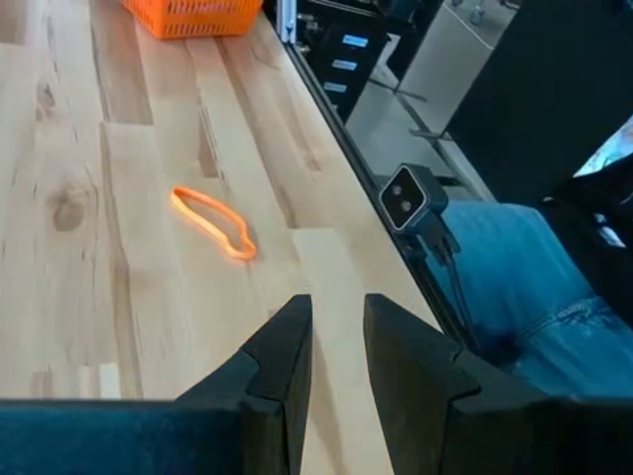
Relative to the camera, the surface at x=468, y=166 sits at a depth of 224.0 cm.
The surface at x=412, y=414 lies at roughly 7.3 cm from the camera.
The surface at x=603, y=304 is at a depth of 53.1 cm.
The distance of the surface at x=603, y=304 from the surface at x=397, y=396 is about 56.6 cm.
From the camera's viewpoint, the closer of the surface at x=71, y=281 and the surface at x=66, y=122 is the surface at x=71, y=281.
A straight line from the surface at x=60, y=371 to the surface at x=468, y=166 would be 226.8 cm long.
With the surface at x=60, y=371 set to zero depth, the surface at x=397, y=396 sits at -13.2 cm.
